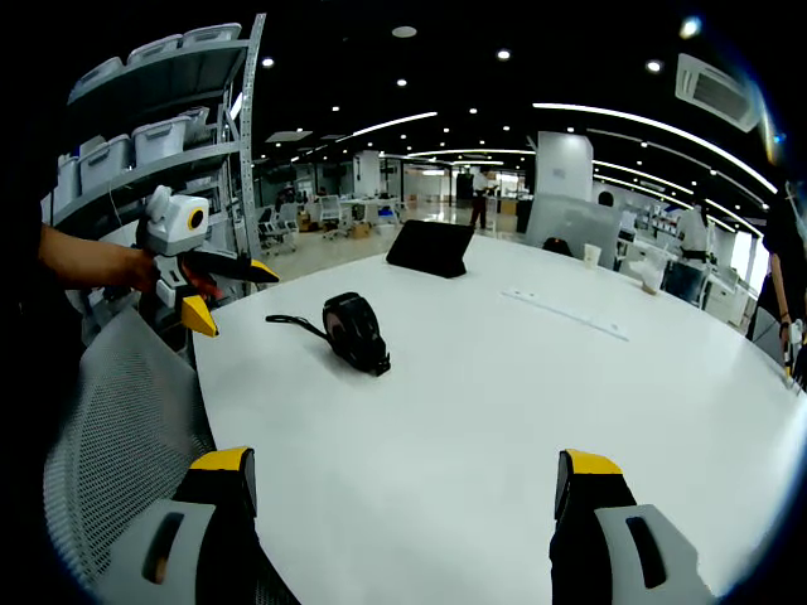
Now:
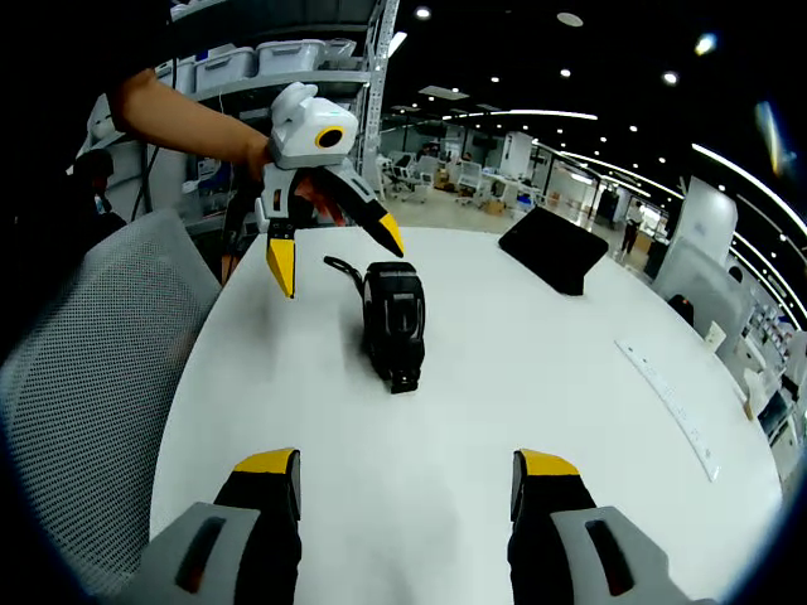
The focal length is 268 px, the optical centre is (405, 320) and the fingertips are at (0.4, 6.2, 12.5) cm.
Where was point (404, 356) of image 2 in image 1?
[372, 349]
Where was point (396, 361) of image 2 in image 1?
[370, 355]
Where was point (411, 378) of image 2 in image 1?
[384, 361]
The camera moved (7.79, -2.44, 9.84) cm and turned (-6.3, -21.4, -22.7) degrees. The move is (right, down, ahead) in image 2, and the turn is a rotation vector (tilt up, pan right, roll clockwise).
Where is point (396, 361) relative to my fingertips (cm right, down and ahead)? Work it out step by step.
In image 1: (370, 355)
Lens distortion: small
Without the rotation = (370, 355) rotated by (6.3, 21.4, 22.7) degrees = (464, 330)
Parallax in x = 464 - 396 = 68 px
Pixels from centre = 464 - 405 = 59 px
Depth = (focal length * move right - pixels from centre * move ahead) / parallax = (268 * 7.79 - 59 * 9.84) / 68 = (2087.72 - 580.56) / 68 = 1507.16 / 68 = 22.2 cm
Right of the camera = (x - centre x) * depth / focal length = (396 - 405) * 22.2 / 268 = -0.7 cm
Down from the camera = (y - centre y) * depth / focal length = (361 - 320) * 22.2 / 268 = 3.4 cm
Offset = (right, down, depth) - fingertips = (-0.7, 3.4, 22.2) - (0.4, 6.2, 12.5) = (-1.1, -2.8, 9.7) cm
Between the fingers? no
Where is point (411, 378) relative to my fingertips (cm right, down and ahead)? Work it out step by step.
In image 1: (384, 361)
Lens distortion: small
Without the rotation = (384, 361) rotated by (6.3, 21.4, 22.7) degrees = (475, 341)
Parallax in x = 475 - 411 = 64 px
Pixels from centre = 475 - 405 = 70 px
Depth = (focal length * move right - pixels from centre * move ahead) / parallax = (268 * 7.79 - 70 * 9.84) / 64 = (2087.72 - 688.8) / 64 = 1398.92 / 64 = 21.9 cm
Right of the camera = (x - centre x) * depth / focal length = (411 - 405) * 21.9 / 268 = 0.5 cm
Down from the camera = (y - centre y) * depth / focal length = (378 - 320) * 21.9 / 268 = 4.7 cm
Offset = (right, down, depth) - fingertips = (0.5, 4.7, 21.9) - (0.4, 6.2, 12.5) = (0.1, -1.5, 9.4) cm
Between the fingers? no
